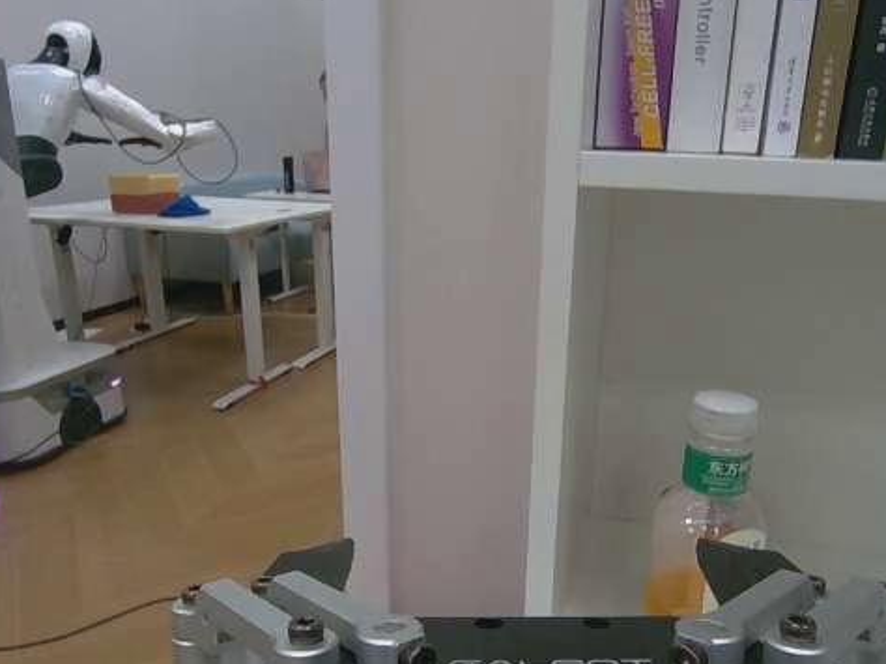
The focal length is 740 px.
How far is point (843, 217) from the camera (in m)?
0.59
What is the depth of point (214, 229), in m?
2.77
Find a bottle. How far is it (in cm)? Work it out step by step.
Position in the image: (707, 504)
Opposite edges: (658, 500), (757, 509)
Size in pixels = √((757 - 658)² + (509 - 500)²) = 99 px
True size ≈ 6.1 cm
Depth = focal length × true size / size in pixels = 740 × 6.1 / 99 = 45.6 cm
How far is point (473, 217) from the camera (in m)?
0.67
